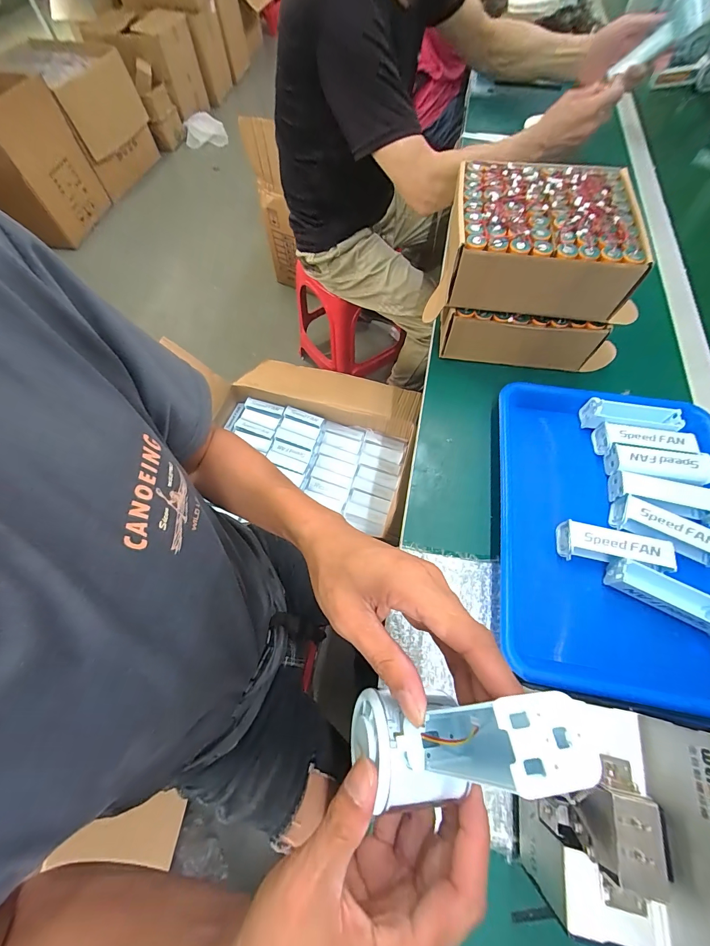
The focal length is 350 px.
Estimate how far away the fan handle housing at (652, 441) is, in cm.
41.1
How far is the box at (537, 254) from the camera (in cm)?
41.6
